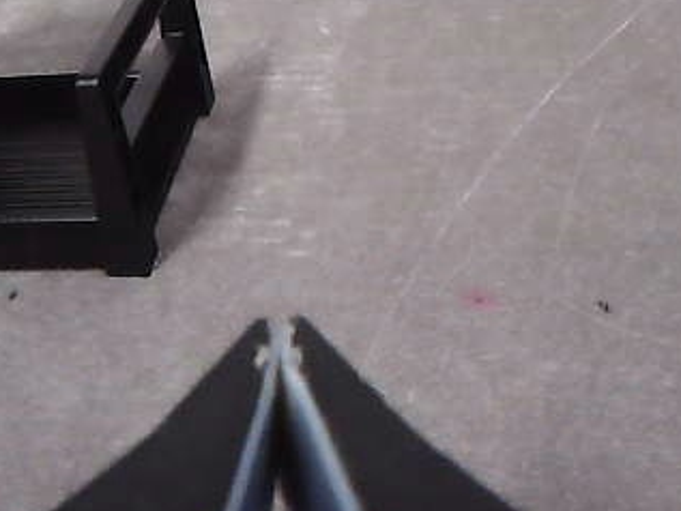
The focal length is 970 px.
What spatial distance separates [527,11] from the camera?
1.501 ft

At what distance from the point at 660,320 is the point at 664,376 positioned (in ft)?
0.072

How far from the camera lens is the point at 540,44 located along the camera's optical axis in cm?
43.2

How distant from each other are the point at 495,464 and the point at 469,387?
0.027 metres

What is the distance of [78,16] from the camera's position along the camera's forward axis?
51.0cm

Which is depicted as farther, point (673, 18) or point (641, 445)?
point (673, 18)

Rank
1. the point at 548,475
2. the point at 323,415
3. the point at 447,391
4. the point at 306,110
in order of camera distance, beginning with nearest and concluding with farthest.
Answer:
the point at 323,415 → the point at 548,475 → the point at 447,391 → the point at 306,110

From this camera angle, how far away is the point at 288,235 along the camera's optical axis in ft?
1.137

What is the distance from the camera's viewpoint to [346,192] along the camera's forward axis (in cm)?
36.2

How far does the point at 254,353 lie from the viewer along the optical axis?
117 mm

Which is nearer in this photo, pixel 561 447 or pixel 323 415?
pixel 323 415

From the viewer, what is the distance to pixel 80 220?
332 millimetres

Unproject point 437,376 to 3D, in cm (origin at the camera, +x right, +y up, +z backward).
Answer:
(2.8, -3.5, -28.8)

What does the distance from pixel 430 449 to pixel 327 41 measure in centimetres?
38.0

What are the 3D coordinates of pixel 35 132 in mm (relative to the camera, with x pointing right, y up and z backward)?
(-132, 53, -410)

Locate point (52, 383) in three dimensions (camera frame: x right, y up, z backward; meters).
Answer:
(-0.089, -0.040, -0.301)

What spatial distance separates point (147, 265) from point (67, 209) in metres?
0.049

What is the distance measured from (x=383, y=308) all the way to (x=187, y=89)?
0.479 ft

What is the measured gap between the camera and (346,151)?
0.383 metres

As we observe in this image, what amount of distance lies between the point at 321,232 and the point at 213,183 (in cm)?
5.6

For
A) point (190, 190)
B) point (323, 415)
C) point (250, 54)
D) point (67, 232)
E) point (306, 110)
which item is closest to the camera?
point (323, 415)

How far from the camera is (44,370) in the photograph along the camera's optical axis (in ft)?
1.003

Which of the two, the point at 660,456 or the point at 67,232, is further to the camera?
the point at 67,232
